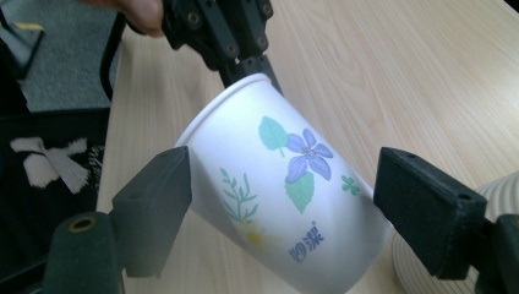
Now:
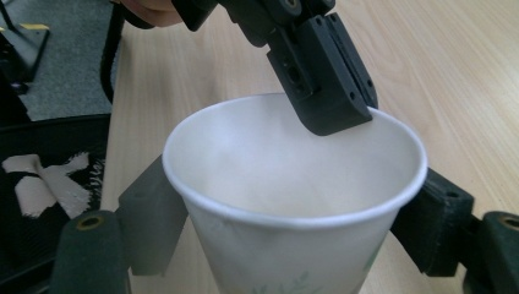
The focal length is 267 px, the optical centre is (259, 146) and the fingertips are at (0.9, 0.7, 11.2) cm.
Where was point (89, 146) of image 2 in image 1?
[87, 135]
